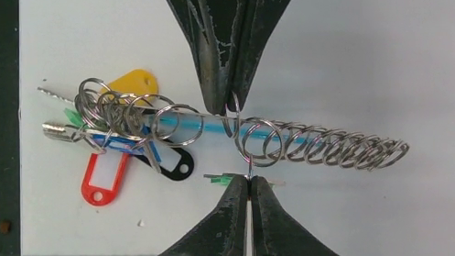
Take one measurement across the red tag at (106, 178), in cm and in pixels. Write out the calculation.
True span ≈ 2.3 cm
Edges: (86, 171), (121, 183)
Apparent span = √((121 - 86)² + (183 - 171)²) = 37 px
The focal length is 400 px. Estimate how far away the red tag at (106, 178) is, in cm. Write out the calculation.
Distance = focal length × true span / apparent span = 400 × 2.3 / 37 = 24.9 cm
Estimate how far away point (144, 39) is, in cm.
27.7
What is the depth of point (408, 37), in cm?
35.6
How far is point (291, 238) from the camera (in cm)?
8.8
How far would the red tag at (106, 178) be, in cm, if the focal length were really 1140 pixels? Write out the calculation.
Distance = focal length × true span / apparent span = 1140 × 2.3 / 37 = 70.9 cm
